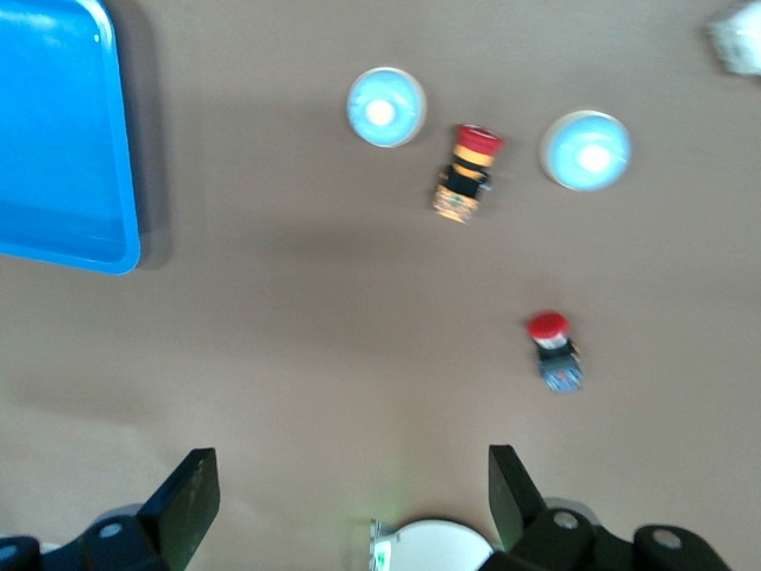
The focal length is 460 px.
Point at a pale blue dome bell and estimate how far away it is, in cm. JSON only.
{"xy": [387, 100], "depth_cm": 35.6}
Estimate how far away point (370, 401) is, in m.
0.542
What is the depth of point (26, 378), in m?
0.615
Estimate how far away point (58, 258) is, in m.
0.484
